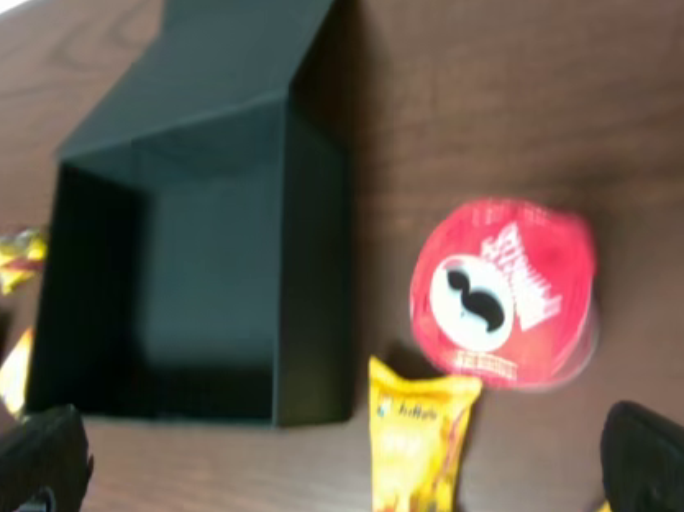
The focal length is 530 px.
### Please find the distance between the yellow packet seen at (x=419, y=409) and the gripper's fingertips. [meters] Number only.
0.19

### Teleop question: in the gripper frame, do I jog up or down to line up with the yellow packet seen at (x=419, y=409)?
down

